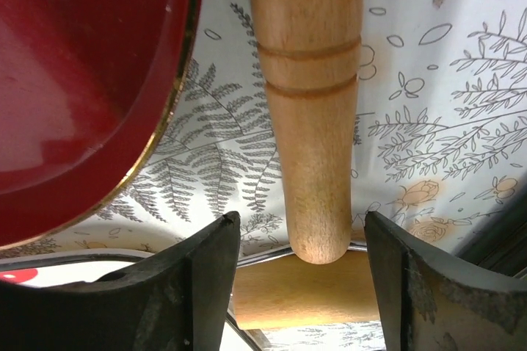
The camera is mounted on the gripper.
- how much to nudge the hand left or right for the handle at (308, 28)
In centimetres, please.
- right: 0.2 centimeters
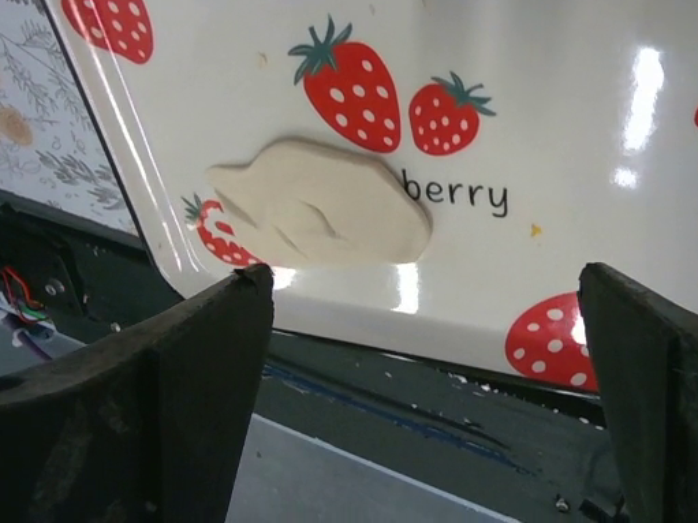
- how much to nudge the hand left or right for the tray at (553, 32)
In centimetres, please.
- right: 4.8 centimeters
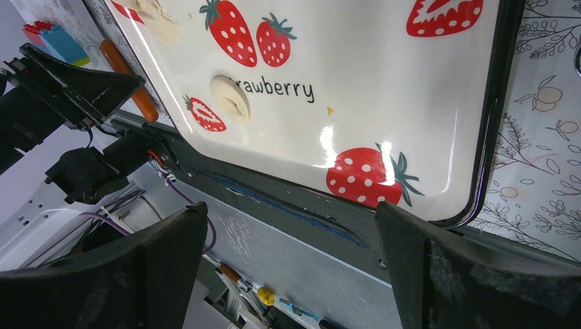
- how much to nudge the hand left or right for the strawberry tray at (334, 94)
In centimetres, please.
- right: 3.1 centimeters
